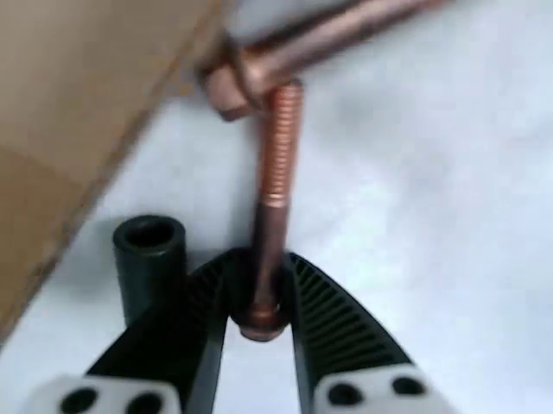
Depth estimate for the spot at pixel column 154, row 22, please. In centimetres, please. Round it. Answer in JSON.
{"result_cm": 9}
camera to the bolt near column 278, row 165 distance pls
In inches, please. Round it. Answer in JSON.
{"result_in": 4}
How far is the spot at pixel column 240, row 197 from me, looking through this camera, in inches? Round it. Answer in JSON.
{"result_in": 5}
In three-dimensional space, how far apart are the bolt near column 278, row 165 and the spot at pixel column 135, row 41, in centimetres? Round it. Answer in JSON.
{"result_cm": 5}
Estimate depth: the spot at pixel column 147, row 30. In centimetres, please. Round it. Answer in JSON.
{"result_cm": 9}
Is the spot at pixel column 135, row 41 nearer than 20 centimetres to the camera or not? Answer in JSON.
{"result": true}
